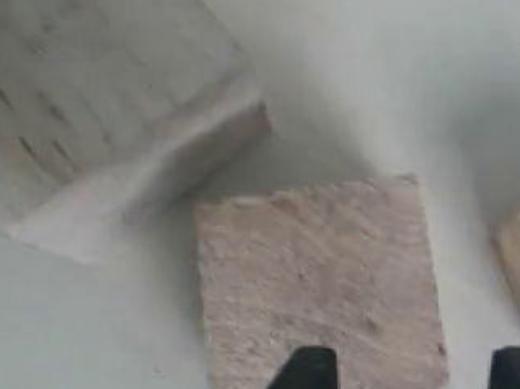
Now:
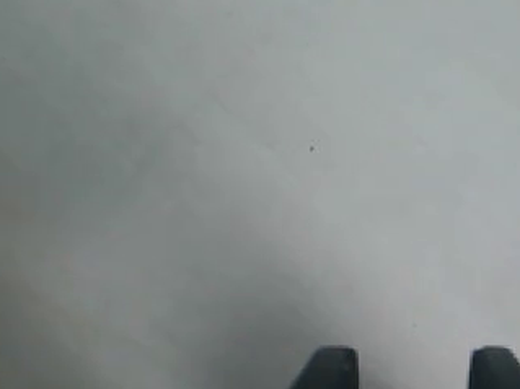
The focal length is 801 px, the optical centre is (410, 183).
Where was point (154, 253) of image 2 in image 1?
[414, 23]
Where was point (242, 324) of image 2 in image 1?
[470, 90]
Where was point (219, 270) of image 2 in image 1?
[459, 47]
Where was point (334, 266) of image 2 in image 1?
out of view
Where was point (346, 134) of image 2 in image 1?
out of view
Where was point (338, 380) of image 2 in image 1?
on the gripper
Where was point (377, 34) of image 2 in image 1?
out of view
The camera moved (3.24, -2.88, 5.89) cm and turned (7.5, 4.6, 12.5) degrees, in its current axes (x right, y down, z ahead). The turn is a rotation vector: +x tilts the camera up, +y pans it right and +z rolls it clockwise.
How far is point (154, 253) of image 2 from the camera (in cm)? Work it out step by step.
Match in image 1: (414, 23)
Lens distortion: small
With the camera's turn undone = (414, 23) rotated by (-7.5, -4.6, -12.5) degrees = (327, 138)
Parallax in x = 327 - 154 = 173 px
Pixels from centre = 327 - 410 = -83 px
Depth = (focal length × move right - pixels from centre × move ahead) / parallax = (801 × 3.24 - (-83) × 5.89) / 173 = (2595.24 - (-488.87)) / 173 = 3084.11 / 173 = 17.8 cm
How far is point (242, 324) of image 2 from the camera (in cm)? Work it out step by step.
Match in image 1: (470, 90)
Lens distortion: small
With the camera's turn undone = (470, 90) rotated by (-7.5, -4.6, -12.5) degrees = (396, 191)
Parallax in x = 396 - 242 = 154 px
Pixels from centre = 396 - 410 = -14 px
Depth = (focal length × move right - pixels from centre × move ahead) / parallax = (801 × 3.24 - (-14) × 5.89) / 154 = (2595.24 - (-82.46)) / 154 = 2677.7 / 154 = 17.4 cm
